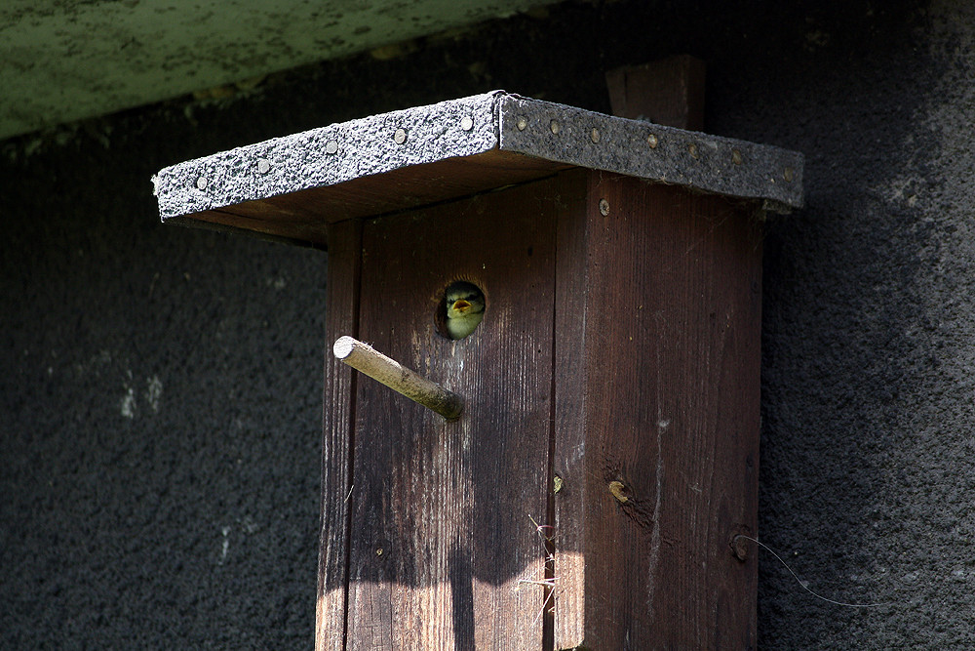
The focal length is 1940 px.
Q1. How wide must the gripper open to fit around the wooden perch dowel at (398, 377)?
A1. Just about 1.2 centimetres.

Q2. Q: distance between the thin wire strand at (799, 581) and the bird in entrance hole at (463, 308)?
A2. Somewhere around 23.4 centimetres.

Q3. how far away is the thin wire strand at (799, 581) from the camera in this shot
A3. Close to 104.4 centimetres.

